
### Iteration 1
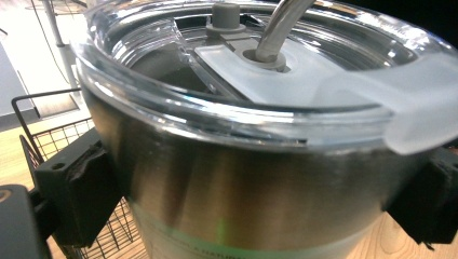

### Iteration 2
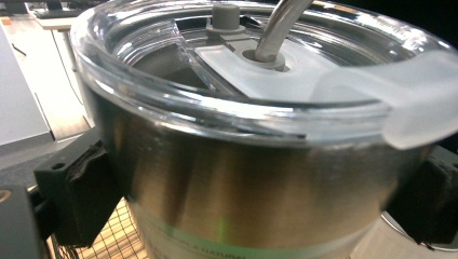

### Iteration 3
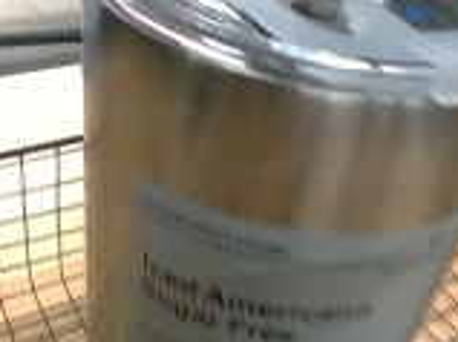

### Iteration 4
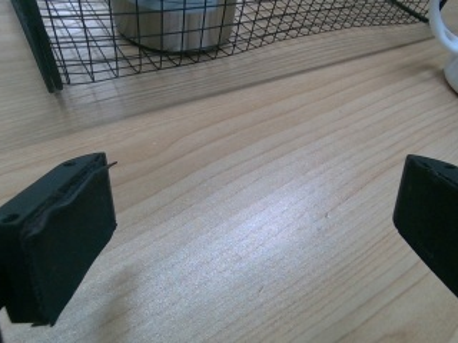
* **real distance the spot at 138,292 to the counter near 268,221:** 6 cm
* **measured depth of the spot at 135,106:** 18 cm
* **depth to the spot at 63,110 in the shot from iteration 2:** 194 cm
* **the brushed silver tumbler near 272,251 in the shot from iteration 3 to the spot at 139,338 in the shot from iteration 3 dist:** 4 cm
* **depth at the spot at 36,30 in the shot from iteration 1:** 258 cm
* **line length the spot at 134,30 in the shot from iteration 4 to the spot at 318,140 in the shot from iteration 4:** 14 cm
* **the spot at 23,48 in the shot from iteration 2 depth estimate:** 269 cm
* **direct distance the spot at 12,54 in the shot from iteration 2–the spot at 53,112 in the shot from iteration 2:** 72 cm
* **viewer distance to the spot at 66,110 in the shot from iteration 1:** 167 cm
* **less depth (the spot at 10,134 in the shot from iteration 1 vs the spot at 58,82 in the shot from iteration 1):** the spot at 10,134 in the shot from iteration 1
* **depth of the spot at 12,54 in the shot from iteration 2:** 128 cm
